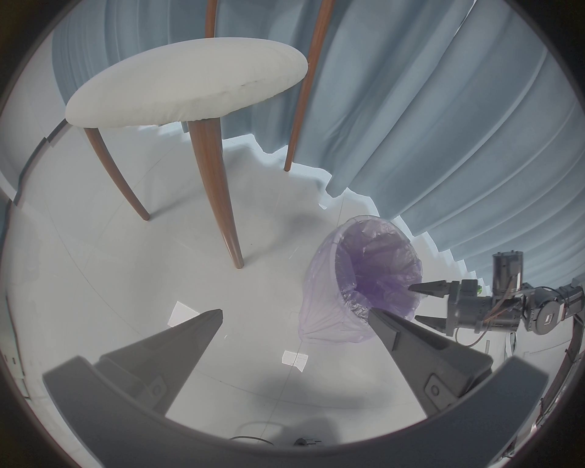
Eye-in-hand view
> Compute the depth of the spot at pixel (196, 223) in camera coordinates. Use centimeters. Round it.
45 cm.
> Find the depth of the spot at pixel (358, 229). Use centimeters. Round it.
30 cm.
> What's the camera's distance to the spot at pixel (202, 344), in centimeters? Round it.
7 cm.
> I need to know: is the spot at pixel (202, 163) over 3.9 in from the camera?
Yep.
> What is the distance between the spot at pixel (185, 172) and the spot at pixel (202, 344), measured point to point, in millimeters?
649 mm.
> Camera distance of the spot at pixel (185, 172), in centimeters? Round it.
51 cm.
